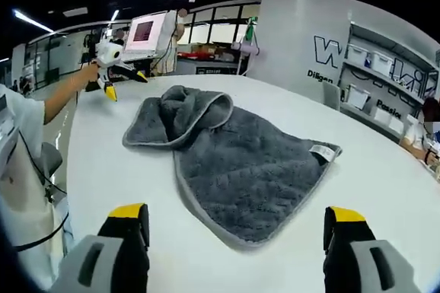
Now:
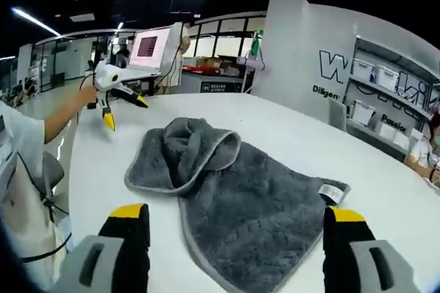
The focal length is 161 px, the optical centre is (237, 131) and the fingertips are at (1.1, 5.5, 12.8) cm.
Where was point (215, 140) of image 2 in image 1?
[208, 99]
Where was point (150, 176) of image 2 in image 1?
[147, 133]
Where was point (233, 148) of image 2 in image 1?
[226, 109]
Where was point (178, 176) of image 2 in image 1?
[173, 132]
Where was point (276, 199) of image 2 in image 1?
[268, 154]
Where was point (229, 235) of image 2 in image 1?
[221, 178]
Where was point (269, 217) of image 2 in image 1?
[261, 166]
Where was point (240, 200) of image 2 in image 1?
[233, 153]
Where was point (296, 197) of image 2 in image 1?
[287, 154]
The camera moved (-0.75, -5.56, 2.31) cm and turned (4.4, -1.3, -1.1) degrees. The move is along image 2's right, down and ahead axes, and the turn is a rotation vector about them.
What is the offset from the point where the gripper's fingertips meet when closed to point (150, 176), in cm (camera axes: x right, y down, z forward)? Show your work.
In image 1: (147, 133)
Lens distortion: too large to triangulate
Depth ≈ 23.8 cm
Right of the camera ≈ -14.9 cm
Down from the camera ≈ 7.7 cm
Offset = (right, down, depth) - fingertips = (-14.9, 7.7, 23.8) - (1.1, 5.5, 12.8) = (-16.0, 2.2, 11.0) cm
Would the fingertips close on that exact spot? no
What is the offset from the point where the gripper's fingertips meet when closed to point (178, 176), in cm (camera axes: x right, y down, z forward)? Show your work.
In image 1: (173, 132)
Lens distortion: too large to triangulate
Depth ≈ 23.8 cm
Right of the camera ≈ -9.4 cm
Down from the camera ≈ 7.3 cm
Offset = (right, down, depth) - fingertips = (-9.4, 7.3, 23.8) - (1.1, 5.5, 12.8) = (-10.5, 1.8, 11.0) cm
Would the fingertips close on that exact spot? no
